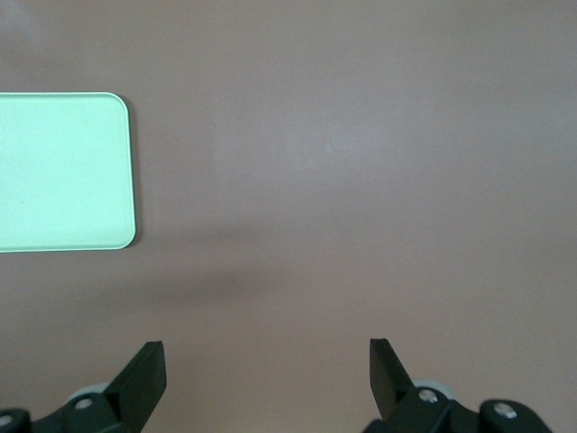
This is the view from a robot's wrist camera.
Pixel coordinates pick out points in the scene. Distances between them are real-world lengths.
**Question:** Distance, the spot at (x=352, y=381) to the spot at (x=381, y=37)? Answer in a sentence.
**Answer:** Measured in 3D, the distance from the spot at (x=352, y=381) to the spot at (x=381, y=37) is 626 mm.

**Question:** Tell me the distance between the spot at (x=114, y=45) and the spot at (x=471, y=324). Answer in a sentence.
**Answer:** The distance separating the spot at (x=114, y=45) and the spot at (x=471, y=324) is roughly 811 mm.

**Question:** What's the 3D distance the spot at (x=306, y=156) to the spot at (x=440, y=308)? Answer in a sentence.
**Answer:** The Euclidean distance from the spot at (x=306, y=156) to the spot at (x=440, y=308) measures 379 mm.

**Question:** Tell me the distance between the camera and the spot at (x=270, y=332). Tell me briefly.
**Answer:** The depth at the spot at (x=270, y=332) is 644 mm.

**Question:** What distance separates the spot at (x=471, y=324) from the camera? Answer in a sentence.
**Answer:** The z-distance from the camera to the spot at (x=471, y=324) is 660 mm.

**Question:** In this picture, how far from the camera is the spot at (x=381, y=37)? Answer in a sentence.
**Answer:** The distance between the lens and the spot at (x=381, y=37) is 595 mm.

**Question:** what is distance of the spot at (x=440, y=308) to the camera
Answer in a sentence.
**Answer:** Seen from the camera, the spot at (x=440, y=308) lies at a depth of 654 mm.

